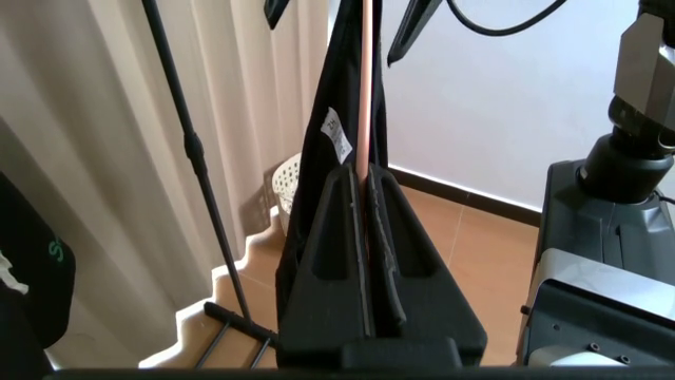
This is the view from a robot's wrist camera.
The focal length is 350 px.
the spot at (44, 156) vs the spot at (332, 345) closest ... spot at (332, 345)
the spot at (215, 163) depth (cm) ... 107.3
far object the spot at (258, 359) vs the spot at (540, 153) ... spot at (540, 153)
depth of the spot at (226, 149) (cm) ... 110.9
